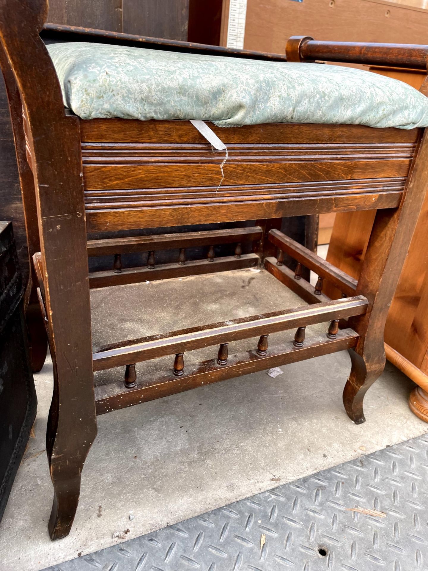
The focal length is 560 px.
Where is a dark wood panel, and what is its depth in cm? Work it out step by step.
Pixel: (238, 132)
Opposite edges: (80, 130), (421, 135)
Apparent span = sqrt((421 - 80)^2 + (135 - 130)^2) = 341 px
True span: about 44.8 cm
Distance from the camera = focal length * true span / apparent span = 560 * 44.8 / 341 = 73.6 cm
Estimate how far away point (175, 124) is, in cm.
69.4
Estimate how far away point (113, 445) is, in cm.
110.0
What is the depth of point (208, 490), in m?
1.017
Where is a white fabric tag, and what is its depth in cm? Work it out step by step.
Pixel: (212, 142)
Opposite edges: (199, 120), (223, 177)
Apparent span = sqrt((223 - 199)^2 + (177 - 120)^2) = 62 px
True span: about 7.7 cm
Distance from the camera = focal length * true span / apparent span = 560 * 7.7 / 62 = 69.5 cm
